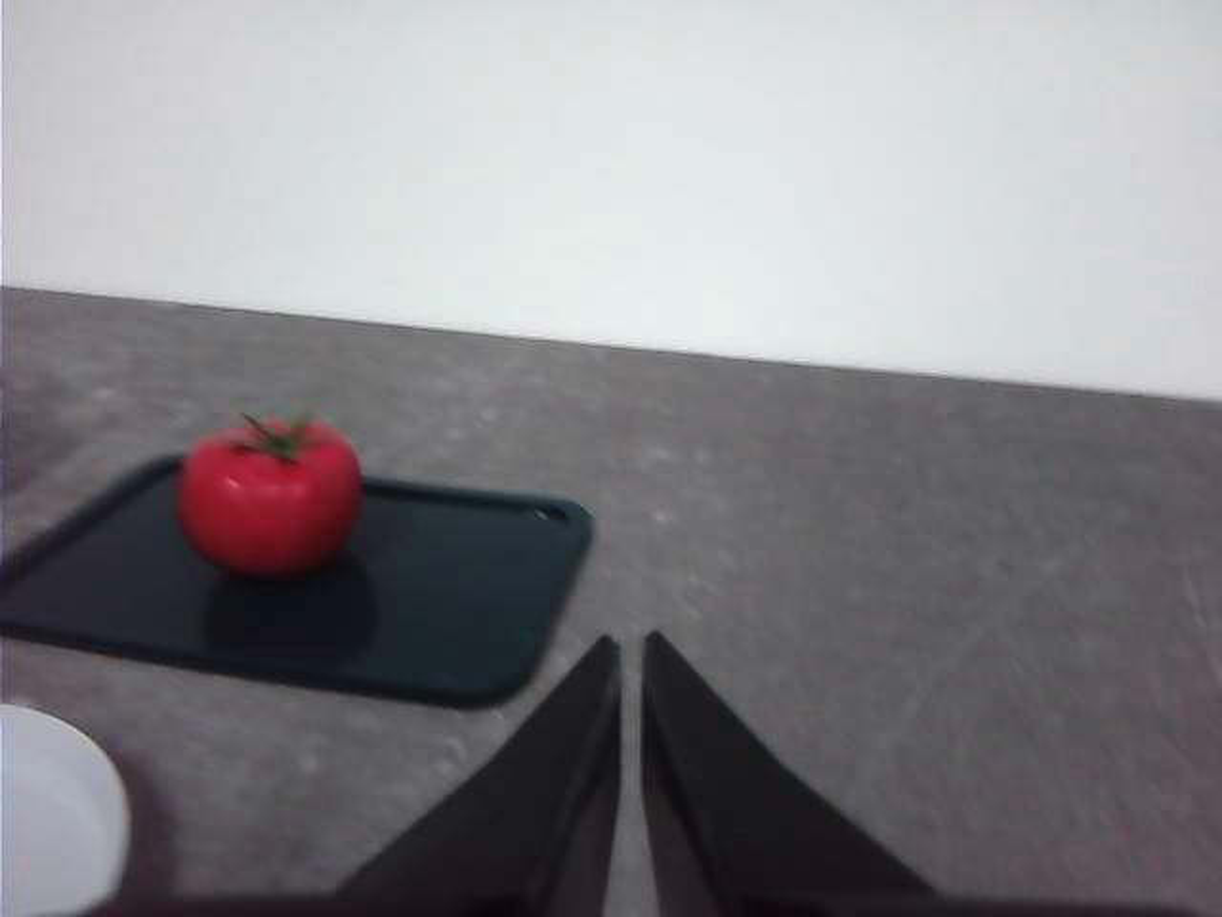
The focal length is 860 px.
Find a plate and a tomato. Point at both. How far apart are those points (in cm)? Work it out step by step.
Plate: at (65, 816), depth ~ 29.0 cm
Tomato: at (270, 491), depth ~ 38.9 cm
Difference across the image ~ 10.9 cm
Depth difference = 38.9 - 29.0 = 9.9 cm
Straight-line distance = sqrt(difference across the image**2 + depth difference**2) = sqrt(10.9**2 + 9.9**2) = 14.7 cm
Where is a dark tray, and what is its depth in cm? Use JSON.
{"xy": [440, 602], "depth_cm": 40.9}
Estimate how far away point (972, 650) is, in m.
0.401
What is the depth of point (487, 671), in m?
0.365
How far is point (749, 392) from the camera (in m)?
0.665
